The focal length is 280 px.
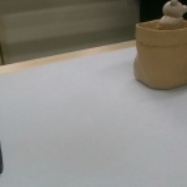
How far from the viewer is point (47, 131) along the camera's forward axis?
28.8 centimetres

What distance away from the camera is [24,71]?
441 mm

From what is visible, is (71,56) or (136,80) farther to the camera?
(71,56)

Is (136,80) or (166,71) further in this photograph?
(136,80)

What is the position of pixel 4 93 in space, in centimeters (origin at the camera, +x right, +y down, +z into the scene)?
(-11.5, 0.0, 37.2)

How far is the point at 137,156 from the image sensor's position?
0.246 meters

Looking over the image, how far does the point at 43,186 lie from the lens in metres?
0.219

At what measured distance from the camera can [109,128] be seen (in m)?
0.288

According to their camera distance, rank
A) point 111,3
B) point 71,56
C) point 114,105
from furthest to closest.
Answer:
point 111,3, point 71,56, point 114,105

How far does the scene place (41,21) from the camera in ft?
5.095

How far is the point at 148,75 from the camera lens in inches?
14.31

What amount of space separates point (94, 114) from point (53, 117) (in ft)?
0.151

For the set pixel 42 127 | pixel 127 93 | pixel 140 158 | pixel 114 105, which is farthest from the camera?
pixel 127 93

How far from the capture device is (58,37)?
162.9cm

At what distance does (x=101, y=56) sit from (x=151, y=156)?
0.275m

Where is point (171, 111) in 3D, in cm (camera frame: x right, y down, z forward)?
(8.8, 2.1, 31.5)

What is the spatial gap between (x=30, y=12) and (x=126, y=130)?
1.356 meters

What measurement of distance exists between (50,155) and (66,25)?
144.3cm

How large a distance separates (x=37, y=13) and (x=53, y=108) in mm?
1297

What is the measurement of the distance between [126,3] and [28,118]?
61.62 inches

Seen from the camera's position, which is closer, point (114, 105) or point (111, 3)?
point (114, 105)

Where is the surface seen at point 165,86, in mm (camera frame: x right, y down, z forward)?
(92, -8, 361)

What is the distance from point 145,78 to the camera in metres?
0.369
